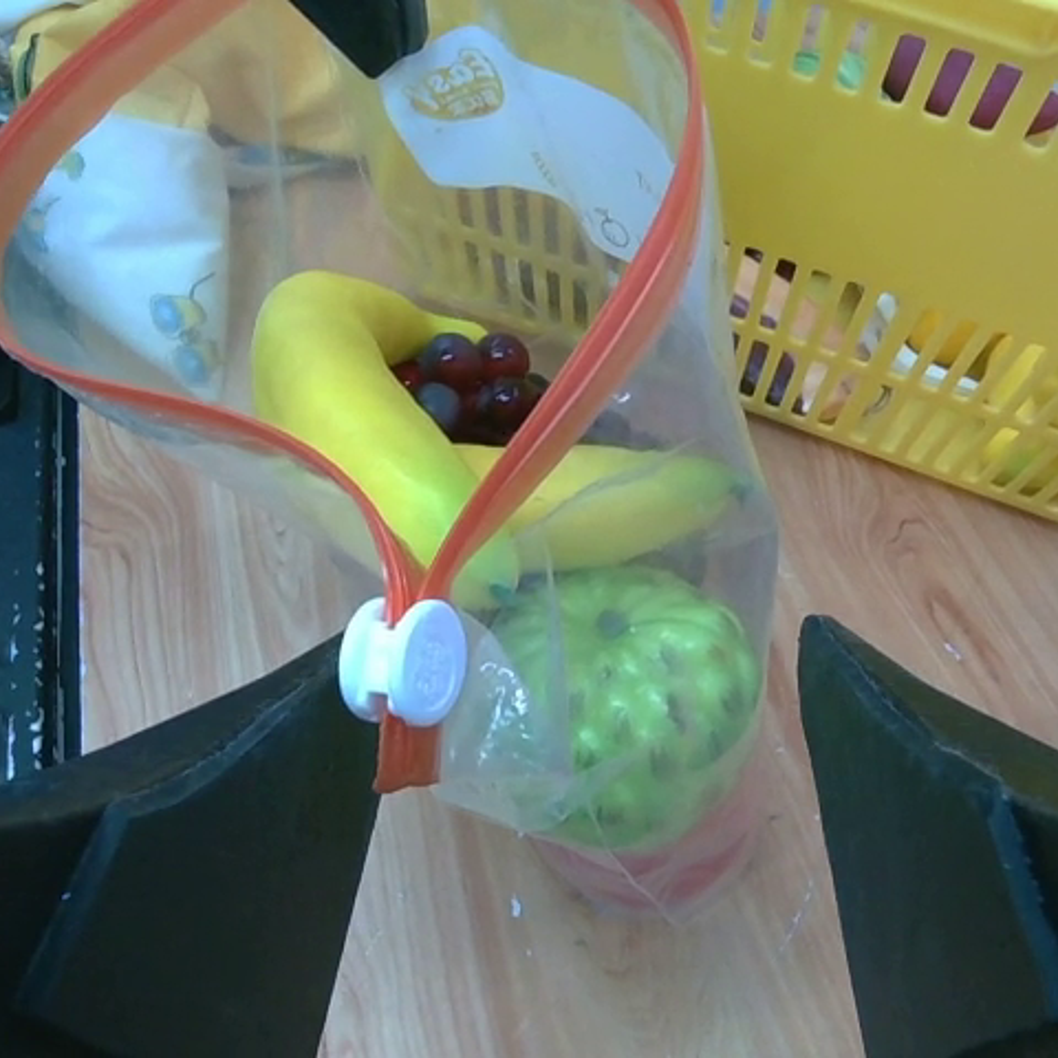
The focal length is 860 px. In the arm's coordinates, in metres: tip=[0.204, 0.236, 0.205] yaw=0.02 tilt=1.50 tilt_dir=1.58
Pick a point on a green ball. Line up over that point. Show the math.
Green ball: pixel (655, 660)
Spot straight below the gripper: (570, 745)
Gap right in the picture: about 0.018 m
Gap up in the picture: about 0.019 m
Picture right, in the arm's axes = (cos(yaw), sin(yaw)) = (cos(0.02), sin(0.02)) = (1.000, 0.020)
Picture up, in the arm's axes = (-sin(yaw), cos(yaw)) = (-0.020, 1.000)
Move = gap right * picture right + gap up * picture up = 0.018 * (1.000, 0.020) + 0.019 * (-0.020, 1.000) = (0.018, 0.019) m
Goal = tip + move = (0.204, 0.236) + (0.018, 0.019) = (0.222, 0.255) m
Distance to move = sqrt(0.018^2 + 0.019^2) = 0.026 m
Lined up already (within 0.02 m)? 0.026 >= 0.02, so no
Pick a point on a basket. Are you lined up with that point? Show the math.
Basket: pixel (1037, 232)
Spot straight below the gripper: (570, 745)
Gap right in the picture: about 0.156 m
Gap up in the picture: about 0.191 m
Picture right, in the arm's axes = (cos(yaw), sin(yaw)) = (cos(0.02), sin(0.02)) = (1.000, 0.020)
Picture up, in the arm's axes = (-sin(yaw), cos(yaw)) = (-0.020, 1.000)
Move = gap right * picture right + gap up * picture up = 0.156 * (1.000, 0.020) + 0.191 * (-0.020, 1.000) = (0.152, 0.194) m
Goal = tip + move = (0.204, 0.236) + (0.152, 0.194) = (0.356, 0.430) m
Distance to move = sqrt(0.152^2 + 0.194^2) = 0.246 m
Lined up (within 0.02 m)? 0.246 >= 0.02, so no
